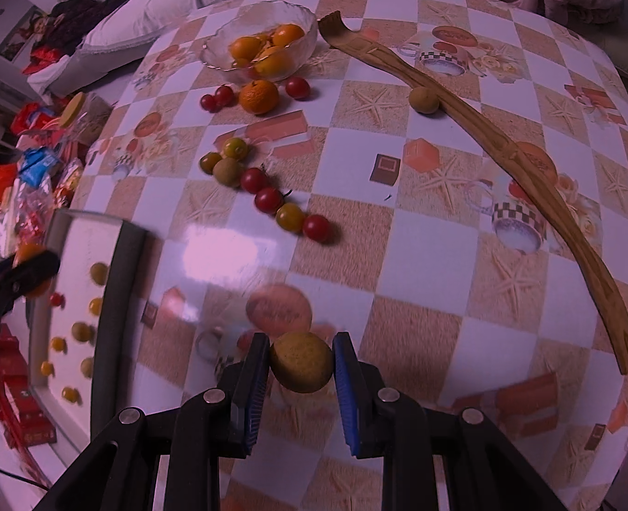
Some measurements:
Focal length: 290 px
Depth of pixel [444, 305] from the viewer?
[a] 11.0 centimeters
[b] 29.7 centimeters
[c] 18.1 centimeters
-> c
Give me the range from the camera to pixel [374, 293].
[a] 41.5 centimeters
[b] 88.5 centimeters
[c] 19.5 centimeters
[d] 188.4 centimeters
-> c
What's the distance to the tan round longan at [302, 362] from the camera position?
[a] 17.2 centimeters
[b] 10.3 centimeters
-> b
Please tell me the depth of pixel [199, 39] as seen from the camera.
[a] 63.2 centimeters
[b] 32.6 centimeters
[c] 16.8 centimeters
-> b
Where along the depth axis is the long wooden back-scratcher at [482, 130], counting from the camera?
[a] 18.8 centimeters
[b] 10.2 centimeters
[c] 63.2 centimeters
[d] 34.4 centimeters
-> a
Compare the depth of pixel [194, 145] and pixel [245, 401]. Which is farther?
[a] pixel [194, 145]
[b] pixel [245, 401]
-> a
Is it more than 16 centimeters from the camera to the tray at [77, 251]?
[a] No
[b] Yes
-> b
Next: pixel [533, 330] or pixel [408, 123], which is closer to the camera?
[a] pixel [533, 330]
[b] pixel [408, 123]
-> a
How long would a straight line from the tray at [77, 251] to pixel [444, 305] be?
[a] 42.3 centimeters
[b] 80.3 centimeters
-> a
